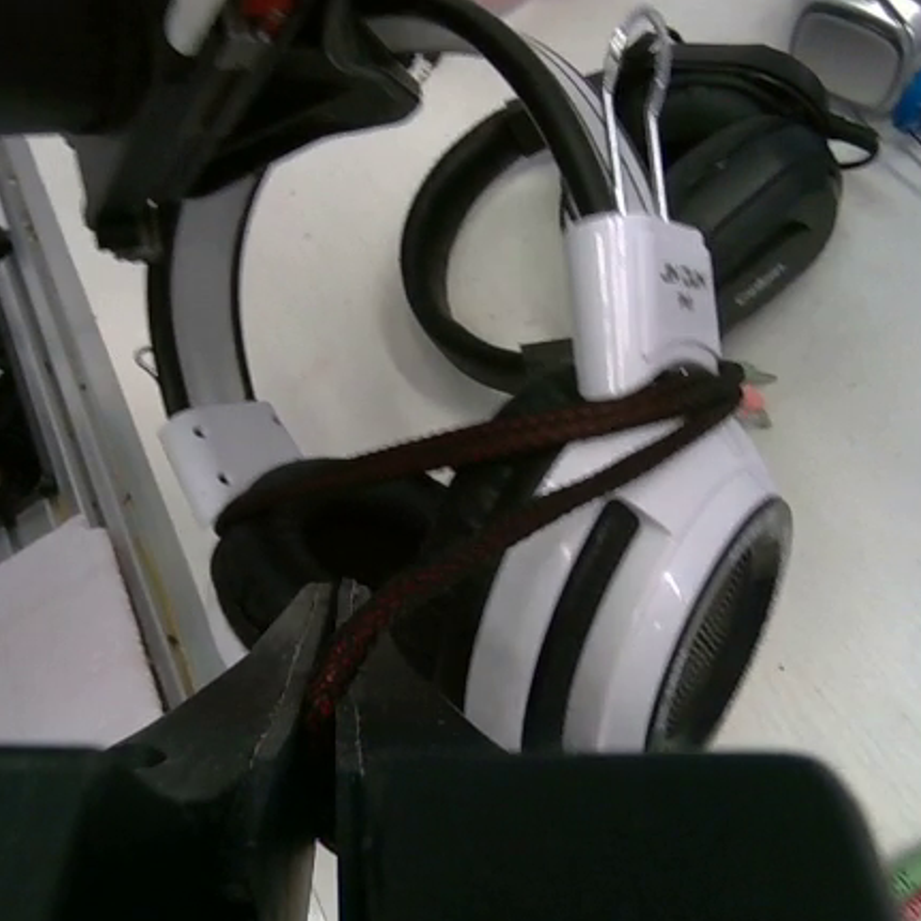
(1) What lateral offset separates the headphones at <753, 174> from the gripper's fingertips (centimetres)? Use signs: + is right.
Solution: 14.4
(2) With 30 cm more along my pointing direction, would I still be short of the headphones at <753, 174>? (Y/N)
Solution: N
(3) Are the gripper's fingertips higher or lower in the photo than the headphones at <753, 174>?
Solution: lower
